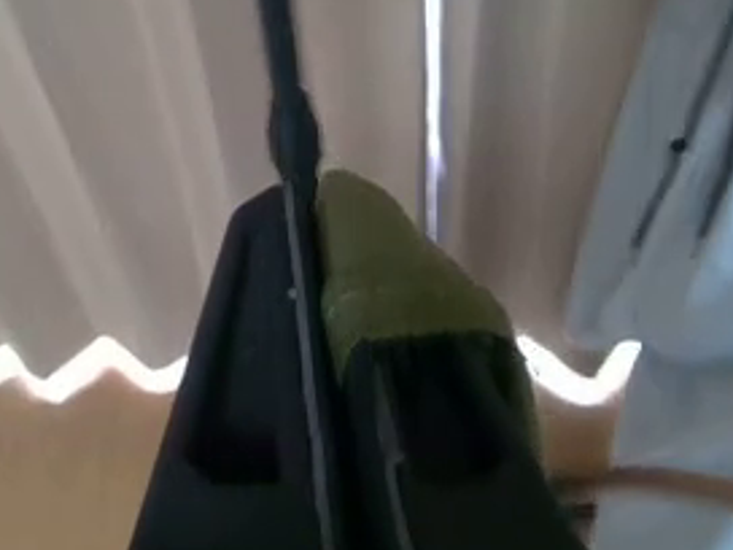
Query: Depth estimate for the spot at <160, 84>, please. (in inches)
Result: roughly 33.7 in
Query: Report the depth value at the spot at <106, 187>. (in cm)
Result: roughly 97.7 cm
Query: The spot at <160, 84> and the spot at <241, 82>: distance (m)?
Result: roughly 0.082 m
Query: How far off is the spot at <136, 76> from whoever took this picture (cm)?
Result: roughly 84.5 cm
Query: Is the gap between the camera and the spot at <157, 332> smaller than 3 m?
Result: yep
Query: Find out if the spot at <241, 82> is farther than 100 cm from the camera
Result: nope
